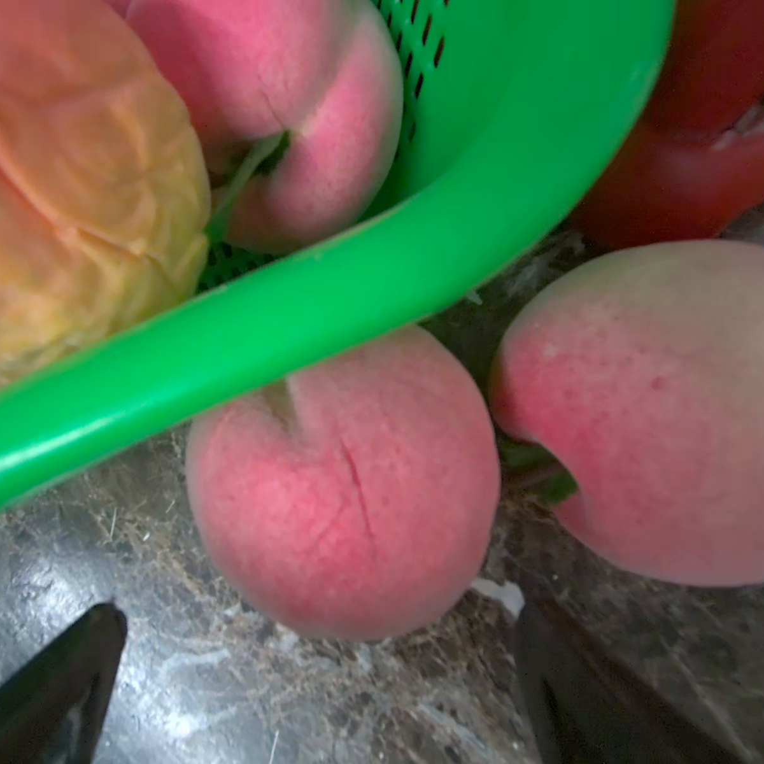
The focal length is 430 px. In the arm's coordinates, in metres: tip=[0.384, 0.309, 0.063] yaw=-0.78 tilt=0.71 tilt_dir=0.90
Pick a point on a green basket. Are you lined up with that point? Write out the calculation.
Green basket: pixel (176, 371)
Spot straight below the gripper: (337, 580)
Error right in the image ~ -0.016 m
Error up in the image ~ 0.040 m
Image right, in the arm's axes = (cos(yaw), sin(yaw)) = (cos(-0.78), sin(-0.78)) = (0.711, -0.703)
Image up, in the arm's axes = (-sin(yaw), cos(yaw)) = (0.703, 0.711)
Move = error right * image right + error up * image up = -0.016 * (0.711, -0.703) + 0.040 * (0.703, 0.711) = (0.017, 0.040) m
Goal = tip + move = (0.384, 0.309) + (0.017, 0.040) = (0.401, 0.349) m
Distance to move = sqrt(0.017**2 + 0.040**2) = 0.043 m
Lined up (within 0.02 m)? 0.043 >= 0.02, so no
